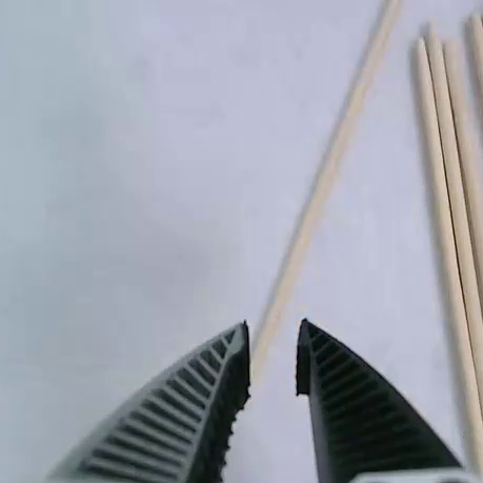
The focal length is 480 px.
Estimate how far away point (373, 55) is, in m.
0.20
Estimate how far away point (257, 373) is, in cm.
22.0
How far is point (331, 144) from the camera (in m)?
0.21
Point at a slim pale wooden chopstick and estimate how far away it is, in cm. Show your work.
Pixel: (442, 207)
Opposite edges: (418, 42), (482, 475)
Size in pixels = √((482 - 418)² + (475 - 42)²) = 438 px
Actual size ≈ 18.2 cm
Distance = focal length · actual size / size in pixels = 480 · 18.2 / 438 = 19.9 cm
